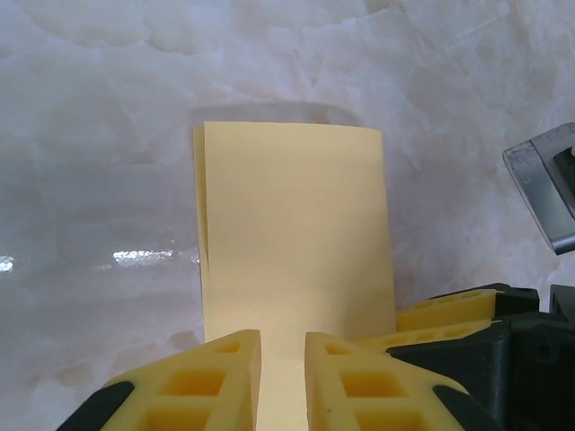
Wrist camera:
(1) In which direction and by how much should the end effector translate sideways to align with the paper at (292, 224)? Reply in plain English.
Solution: Maybe 3 millimeters to the right.
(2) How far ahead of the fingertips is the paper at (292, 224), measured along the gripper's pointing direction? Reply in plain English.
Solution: About 63 millimeters, forward only.
